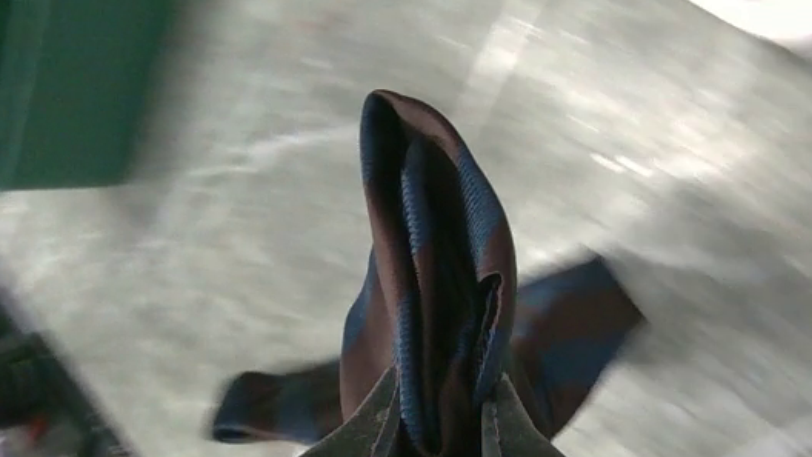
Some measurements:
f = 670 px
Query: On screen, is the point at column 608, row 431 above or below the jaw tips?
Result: below
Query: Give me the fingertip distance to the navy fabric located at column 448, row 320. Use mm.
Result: 27mm
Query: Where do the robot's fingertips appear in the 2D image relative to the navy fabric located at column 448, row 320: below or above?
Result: below
